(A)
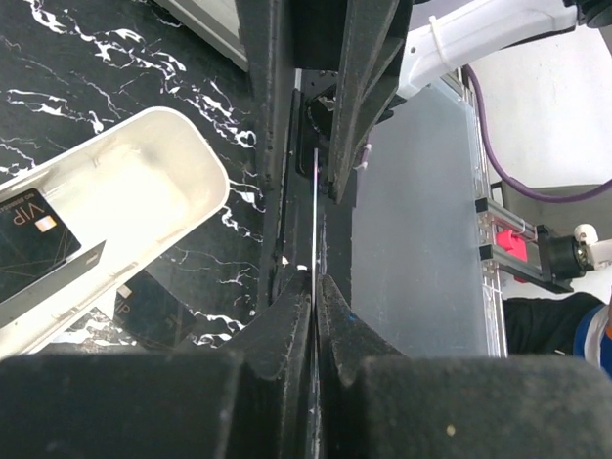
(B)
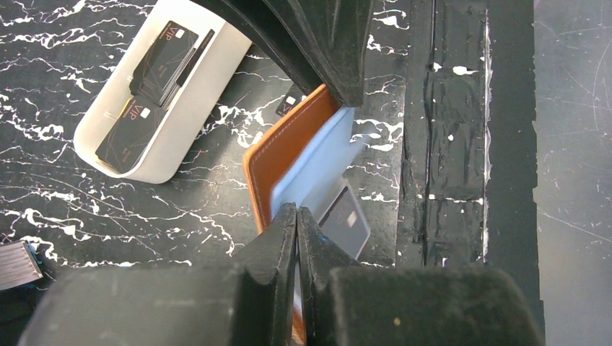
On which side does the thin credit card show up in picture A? left
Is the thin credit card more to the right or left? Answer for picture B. left
